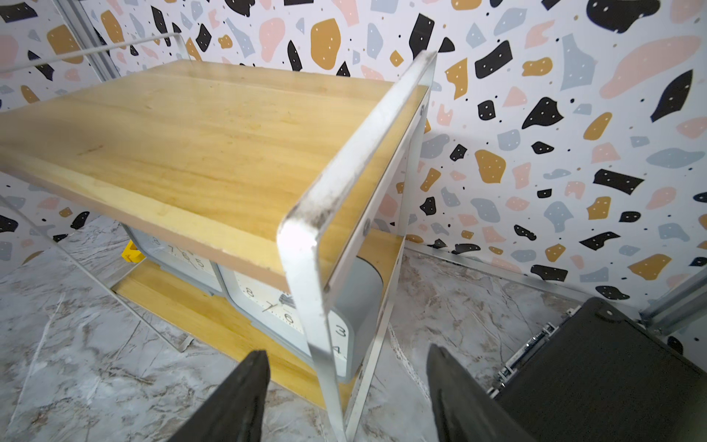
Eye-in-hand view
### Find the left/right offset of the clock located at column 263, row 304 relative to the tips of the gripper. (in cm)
left 8.4

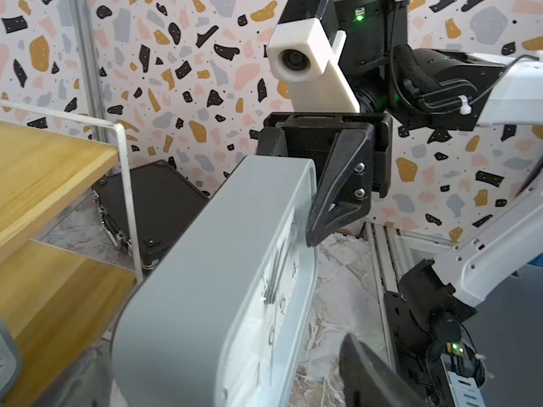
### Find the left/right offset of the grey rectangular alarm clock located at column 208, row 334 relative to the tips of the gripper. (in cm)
left 0.6

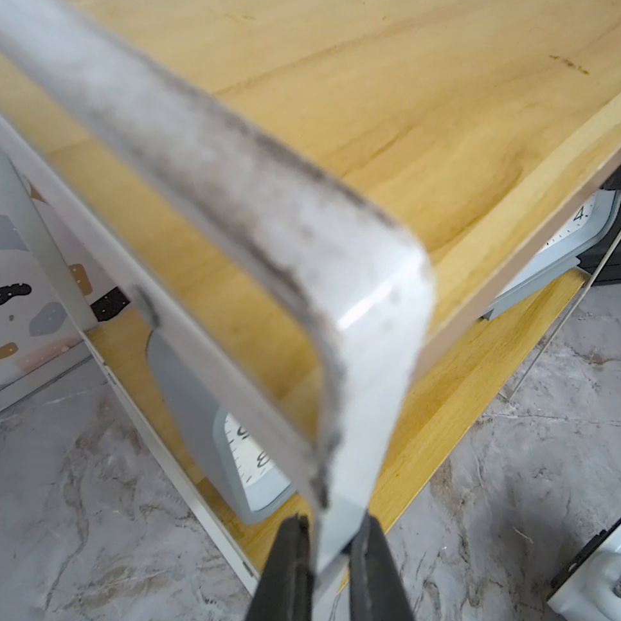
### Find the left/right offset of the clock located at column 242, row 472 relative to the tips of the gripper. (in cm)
left 3.5

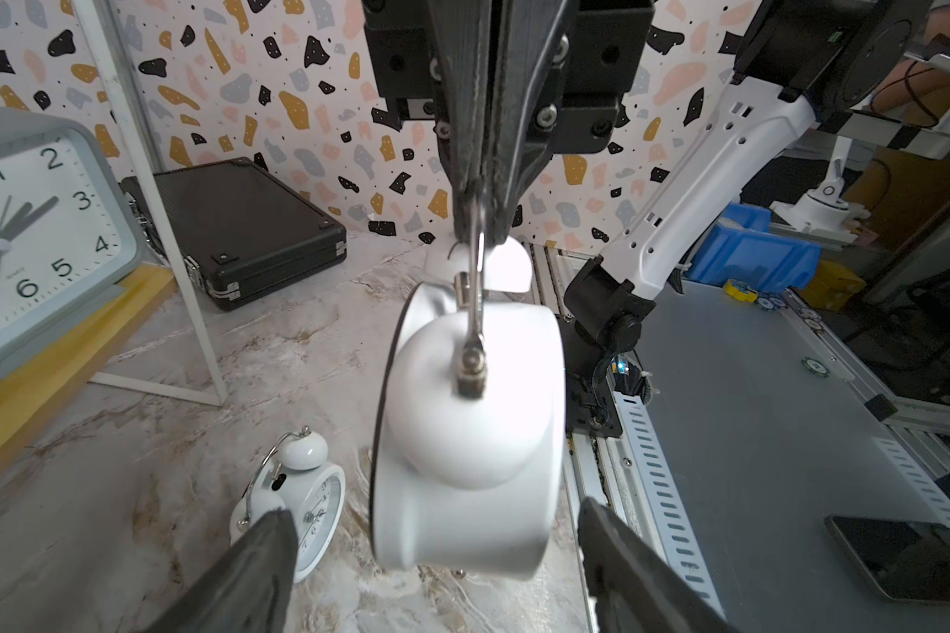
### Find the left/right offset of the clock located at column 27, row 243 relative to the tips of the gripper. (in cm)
left 24.0

